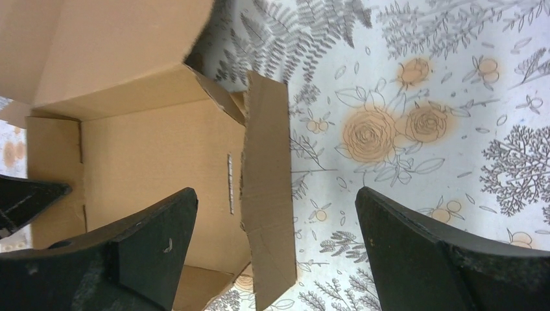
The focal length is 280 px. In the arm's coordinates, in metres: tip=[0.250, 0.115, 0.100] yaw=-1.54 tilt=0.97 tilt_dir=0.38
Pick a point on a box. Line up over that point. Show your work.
Box: pixel (140, 131)
Going straight down, the gripper lands at: (329, 181)
Error right in the image ≈ -0.229 m
Error up in the image ≈ 0.055 m
Image right, in the arm's axes = (cos(yaw), sin(yaw)) = (cos(-1.54), sin(-1.54)) = (0.031, -1.000)
Image up, in the arm's axes = (-sin(yaw), cos(yaw)) = (1.000, 0.031)
Move = error right × image right + error up × image up = -0.229 × (0.031, -1.000) + 0.055 × (1.000, 0.031) = (0.048, 0.231) m
New position = tip + move = (0.250, 0.115) + (0.048, 0.231) = (0.298, 0.346) m
Distance to move = √(0.048² + 0.231²) = 0.236 m
Lined up already (within 0.02 m)? 0.236 ≥ 0.02, so no
